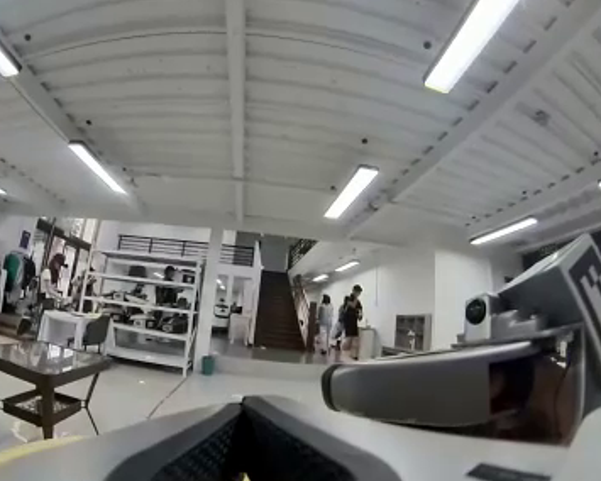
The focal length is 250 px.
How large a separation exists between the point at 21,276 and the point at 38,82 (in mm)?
4274

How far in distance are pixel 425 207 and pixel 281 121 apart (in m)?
2.482

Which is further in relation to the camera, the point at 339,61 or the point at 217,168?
the point at 217,168

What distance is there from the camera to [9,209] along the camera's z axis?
9.422 feet

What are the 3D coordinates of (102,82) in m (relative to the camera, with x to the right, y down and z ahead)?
(-1.573, -1.440, 1.600)

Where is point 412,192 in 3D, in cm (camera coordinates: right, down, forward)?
(144.3, -62.8, 332.1)

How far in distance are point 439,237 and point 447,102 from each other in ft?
9.059

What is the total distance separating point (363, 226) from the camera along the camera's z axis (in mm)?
4137

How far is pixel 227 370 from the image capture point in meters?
3.392

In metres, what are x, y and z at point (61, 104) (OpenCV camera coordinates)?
(-2.183, -1.450, 1.667)

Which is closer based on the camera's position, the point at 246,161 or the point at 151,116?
the point at 151,116

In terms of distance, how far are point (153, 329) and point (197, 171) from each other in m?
2.353

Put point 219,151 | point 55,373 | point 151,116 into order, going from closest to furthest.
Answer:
point 55,373 → point 151,116 → point 219,151

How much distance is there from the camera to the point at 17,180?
247.9 cm

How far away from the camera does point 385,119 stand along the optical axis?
222.6cm

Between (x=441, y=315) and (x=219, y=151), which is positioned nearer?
(x=219, y=151)

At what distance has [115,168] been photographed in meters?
2.850

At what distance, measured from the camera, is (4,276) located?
276.8 centimetres

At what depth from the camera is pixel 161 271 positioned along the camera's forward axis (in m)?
3.534

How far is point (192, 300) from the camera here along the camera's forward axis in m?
3.485

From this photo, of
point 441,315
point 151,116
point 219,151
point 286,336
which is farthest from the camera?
point 286,336

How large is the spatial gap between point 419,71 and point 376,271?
3934 millimetres

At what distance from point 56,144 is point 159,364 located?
10.945 ft
